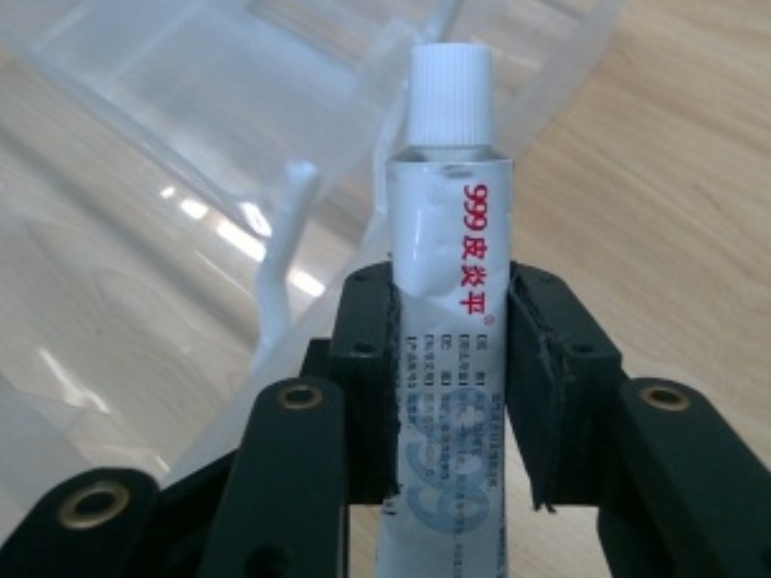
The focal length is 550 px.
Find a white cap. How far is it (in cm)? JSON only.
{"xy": [450, 120], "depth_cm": 8.8}
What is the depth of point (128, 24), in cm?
36.5
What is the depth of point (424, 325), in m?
0.090
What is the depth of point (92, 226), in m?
0.307
